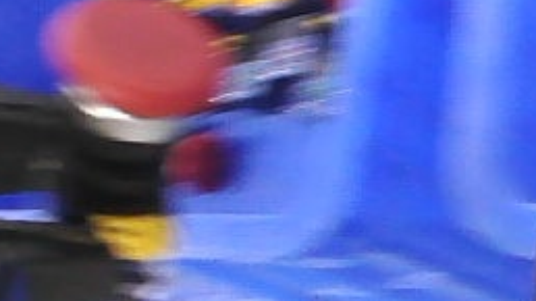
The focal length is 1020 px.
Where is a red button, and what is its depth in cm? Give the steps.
Position in the image: (148, 57)
Endpoints: (59, 13), (215, 91)
Apparent size = sqrt((215 - 59)^2 + (91 - 13)^2) = 174 px
Actual size ≈ 3.7 cm
Depth = focal length * actual size / apparent size = 1020 * 3.7 / 174 = 21.7 cm
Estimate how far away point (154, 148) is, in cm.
22.7
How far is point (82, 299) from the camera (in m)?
0.23
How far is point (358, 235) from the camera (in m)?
0.34
